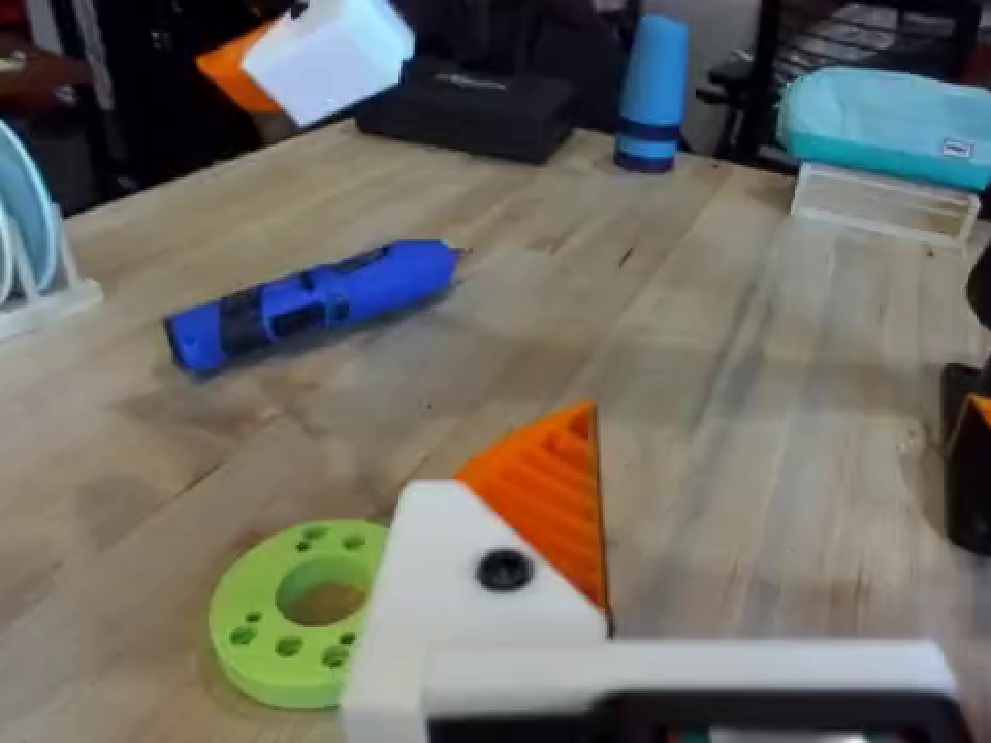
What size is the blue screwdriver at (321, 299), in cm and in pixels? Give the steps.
Real size ≈ 20.3 cm
Edges: (173, 349), (459, 254)
Apparent size = √((459 − 173)² + (349 − 254)²) = 301 px
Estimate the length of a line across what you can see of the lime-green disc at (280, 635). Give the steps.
Real size ≈ 8.3 cm
Edges: (262, 703), (311, 524)
Apparent size = √((311 − 262)² + (703 − 524)²) = 186 px
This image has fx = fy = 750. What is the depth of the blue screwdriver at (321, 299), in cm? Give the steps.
Distance = focal length × real size / apparent size = 750 × 20.3 / 301 = 50.6 cm
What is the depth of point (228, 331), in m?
0.461
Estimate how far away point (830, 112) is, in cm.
79.0
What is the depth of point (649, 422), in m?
0.481
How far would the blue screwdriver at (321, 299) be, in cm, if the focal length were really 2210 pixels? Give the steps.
Distance = focal length × real size / apparent size = 2210 × 20.3 / 301 = 149.0 cm
